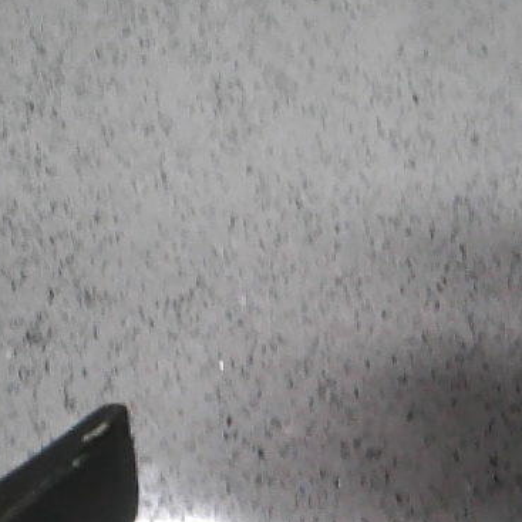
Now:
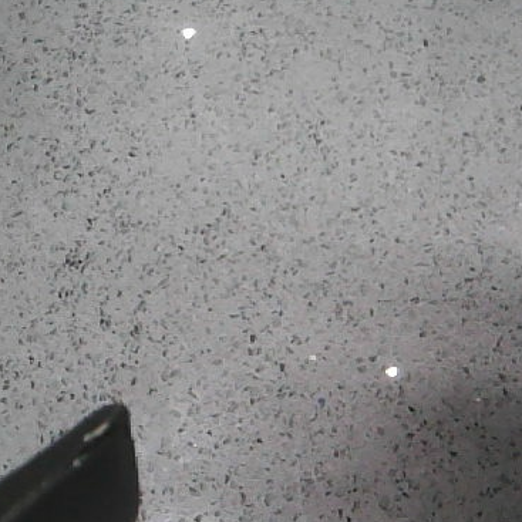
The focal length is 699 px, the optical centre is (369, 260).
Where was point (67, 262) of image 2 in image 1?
[27, 340]
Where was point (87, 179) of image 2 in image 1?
[48, 247]
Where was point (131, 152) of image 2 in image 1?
[96, 217]
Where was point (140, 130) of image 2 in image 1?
[105, 191]
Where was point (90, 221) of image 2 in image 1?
[51, 294]
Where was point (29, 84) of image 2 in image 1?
out of view
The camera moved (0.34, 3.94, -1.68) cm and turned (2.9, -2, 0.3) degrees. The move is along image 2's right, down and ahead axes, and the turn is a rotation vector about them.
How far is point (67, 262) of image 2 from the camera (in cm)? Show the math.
Same point in image 1: (27, 340)
Lens distortion: small
Without the rotation = (27, 340) rotated by (-2.9, 2, -0.3) degrees = (55, 376)
Shift in y = 376 − 262 = 114 px
Pixels from centre = 376 − 260 = 116 px
Depth = (focal length × move down − pixels from centre × move ahead) / shift = (699 × 3.94 − 116 × (-1.68)) / 114 = (2754.06 − (-194.88)) / 114 = 2948.94 / 114 = 25.9 cm
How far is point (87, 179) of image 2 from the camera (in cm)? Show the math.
Same point in image 1: (48, 247)
Lens distortion: small
Without the rotation = (48, 247) rotated by (-2.9, 2, -0.3) degrees = (77, 284)
Shift in y = 284 − 179 = 105 px
Pixels from centre = 284 − 260 = 24 px
Depth = (focal length × move down − pixels from centre × move ahead) / shift = (699 × 3.94 − 24 × (-1.68)) / 105 = (2754.06 − (-40.32)) / 105 = 2794.38 / 105 = 26.6 cm
